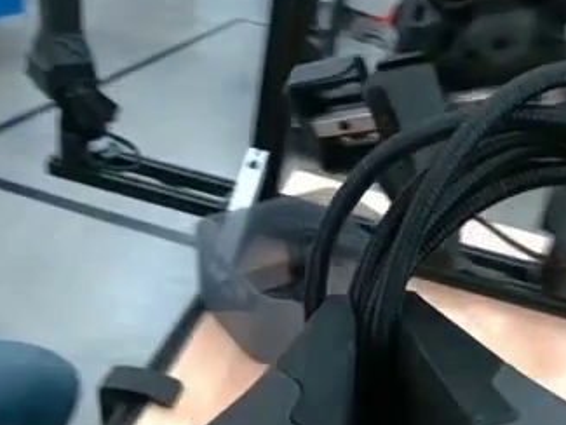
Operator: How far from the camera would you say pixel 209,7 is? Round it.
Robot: It's 470 cm away.
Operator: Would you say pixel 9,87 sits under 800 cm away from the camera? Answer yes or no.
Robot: Yes.
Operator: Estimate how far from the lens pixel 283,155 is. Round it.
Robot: It's roughly 63 cm from the lens.
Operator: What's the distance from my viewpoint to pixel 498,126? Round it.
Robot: Somewhere near 10 cm.
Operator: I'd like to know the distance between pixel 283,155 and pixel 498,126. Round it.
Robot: Estimated: 54 cm.
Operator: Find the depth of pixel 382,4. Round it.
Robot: 247 cm from the camera.
